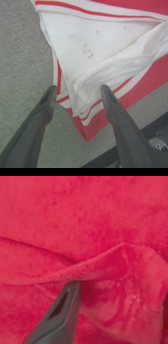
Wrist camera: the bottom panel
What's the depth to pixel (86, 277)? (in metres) Roughly 0.11 metres.
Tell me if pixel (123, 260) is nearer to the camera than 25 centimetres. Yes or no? yes
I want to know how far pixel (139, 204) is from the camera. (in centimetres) Pixel (139, 204) sits about 10 centimetres away.
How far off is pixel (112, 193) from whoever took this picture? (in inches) Somewhere near 4 inches.
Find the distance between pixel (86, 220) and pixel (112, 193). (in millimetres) About 17 millimetres, straight-line.
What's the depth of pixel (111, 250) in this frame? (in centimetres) Roughly 10 centimetres from the viewpoint.
